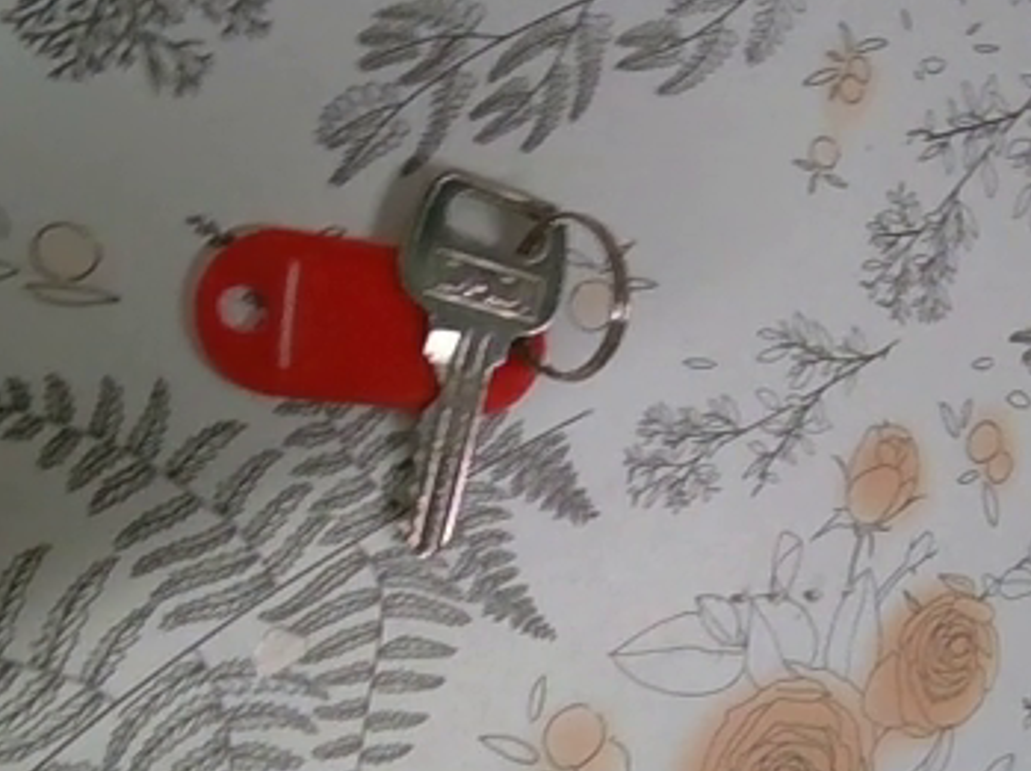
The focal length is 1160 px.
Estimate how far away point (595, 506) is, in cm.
17.9
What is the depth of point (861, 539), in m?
0.205
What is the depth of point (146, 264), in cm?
14.5
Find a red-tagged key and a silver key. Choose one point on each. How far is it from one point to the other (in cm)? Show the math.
Red-tagged key: pixel (305, 317), depth ≈ 15.3 cm
Silver key: pixel (491, 296), depth ≈ 16.4 cm
Gap across the image ≈ 2.4 cm
Depth gap = 16.4 - 15.3 = 1.1 cm
Straight-line distance = √(gap across the image² + depth gap²) = √(2.4² + 1.1²) = 2.6 cm
